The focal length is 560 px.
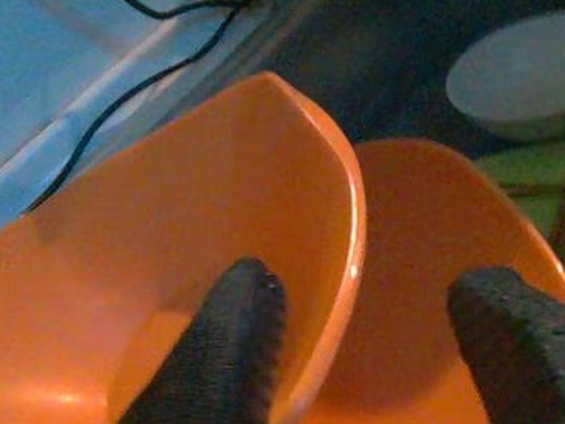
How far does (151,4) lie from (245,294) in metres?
0.456

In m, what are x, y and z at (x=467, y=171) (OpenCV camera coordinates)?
(0.061, -0.013, 0.180)

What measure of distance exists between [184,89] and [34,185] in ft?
0.459

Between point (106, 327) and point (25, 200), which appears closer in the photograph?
point (106, 327)

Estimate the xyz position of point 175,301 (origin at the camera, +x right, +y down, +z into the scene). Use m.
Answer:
(-0.047, 0.040, 0.246)

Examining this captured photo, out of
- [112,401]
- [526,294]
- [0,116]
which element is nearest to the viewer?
[526,294]

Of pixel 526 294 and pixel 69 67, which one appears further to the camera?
pixel 69 67

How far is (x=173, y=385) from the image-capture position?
68mm

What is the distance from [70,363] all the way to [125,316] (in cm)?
3.0

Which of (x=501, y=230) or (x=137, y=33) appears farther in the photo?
(x=137, y=33)

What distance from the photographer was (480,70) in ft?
1.649

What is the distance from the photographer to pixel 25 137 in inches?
18.03

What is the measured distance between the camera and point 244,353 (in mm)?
73

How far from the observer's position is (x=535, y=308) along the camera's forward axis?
0.253 ft

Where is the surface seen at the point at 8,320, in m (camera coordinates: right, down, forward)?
(-0.120, 0.049, 0.250)

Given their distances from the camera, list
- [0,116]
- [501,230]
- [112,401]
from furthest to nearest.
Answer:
[0,116], [112,401], [501,230]

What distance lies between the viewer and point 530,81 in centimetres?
46.8

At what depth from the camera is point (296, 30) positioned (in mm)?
471

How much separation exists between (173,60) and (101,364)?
0.322 metres

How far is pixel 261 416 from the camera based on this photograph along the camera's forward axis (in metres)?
0.070

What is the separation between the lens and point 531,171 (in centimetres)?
43.4

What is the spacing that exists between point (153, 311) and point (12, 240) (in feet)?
0.249
